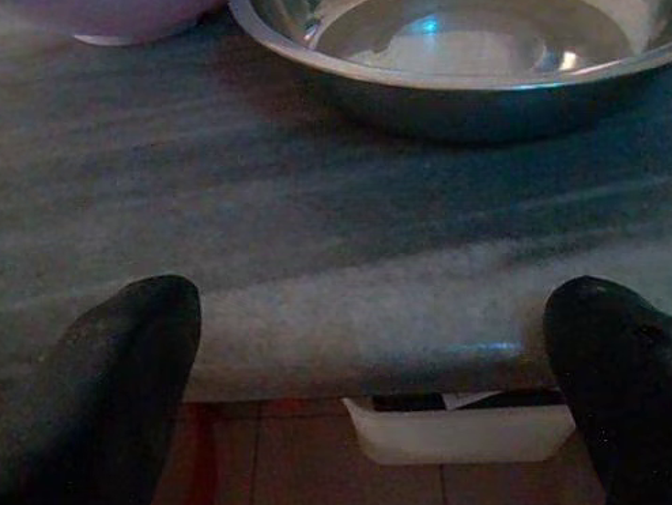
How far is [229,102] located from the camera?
189mm

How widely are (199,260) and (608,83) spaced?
10.4 cm

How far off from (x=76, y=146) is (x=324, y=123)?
0.271 feet

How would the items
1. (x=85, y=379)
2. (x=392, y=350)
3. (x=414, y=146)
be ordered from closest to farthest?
(x=85, y=379), (x=392, y=350), (x=414, y=146)

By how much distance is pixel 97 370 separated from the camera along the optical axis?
66mm

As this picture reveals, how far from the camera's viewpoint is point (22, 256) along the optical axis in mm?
149

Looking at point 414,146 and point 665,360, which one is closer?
point 665,360

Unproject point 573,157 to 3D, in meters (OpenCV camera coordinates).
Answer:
(0.063, -0.025, 0.147)

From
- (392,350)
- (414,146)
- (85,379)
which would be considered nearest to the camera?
(85,379)

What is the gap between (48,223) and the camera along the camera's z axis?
15.7cm

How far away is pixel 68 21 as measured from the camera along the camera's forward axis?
0.20 metres

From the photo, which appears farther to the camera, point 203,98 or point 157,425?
point 203,98

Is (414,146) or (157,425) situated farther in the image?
(414,146)

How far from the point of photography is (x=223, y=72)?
0.20 m

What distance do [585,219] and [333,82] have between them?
0.231 feet

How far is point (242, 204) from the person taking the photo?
0.15 meters

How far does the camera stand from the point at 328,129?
17.0 cm

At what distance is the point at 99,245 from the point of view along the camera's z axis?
5.84 inches

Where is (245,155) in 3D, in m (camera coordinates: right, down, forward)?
(-0.027, -0.029, 0.167)

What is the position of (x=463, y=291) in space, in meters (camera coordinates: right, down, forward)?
(0.028, 0.009, 0.123)

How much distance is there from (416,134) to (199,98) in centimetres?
8.3

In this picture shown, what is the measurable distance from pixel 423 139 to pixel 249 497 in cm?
72.1

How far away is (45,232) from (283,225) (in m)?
0.07
